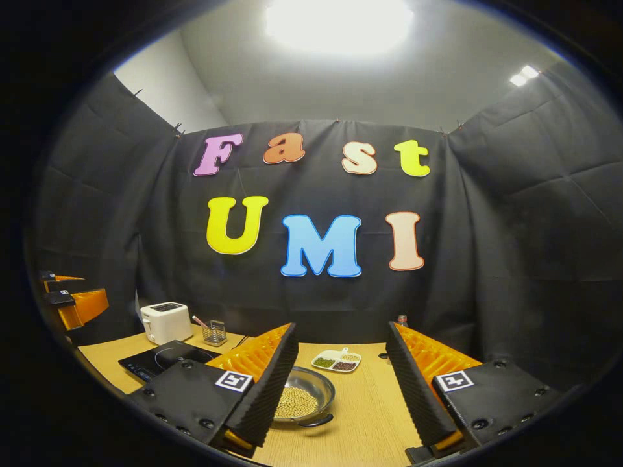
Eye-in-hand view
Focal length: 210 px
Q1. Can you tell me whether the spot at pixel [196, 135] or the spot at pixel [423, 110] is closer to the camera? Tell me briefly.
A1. Looks like the spot at pixel [196, 135].

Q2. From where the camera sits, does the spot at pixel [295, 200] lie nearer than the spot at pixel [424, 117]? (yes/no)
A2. Yes

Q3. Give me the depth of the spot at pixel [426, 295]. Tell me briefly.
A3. Somewhere near 84 centimeters.

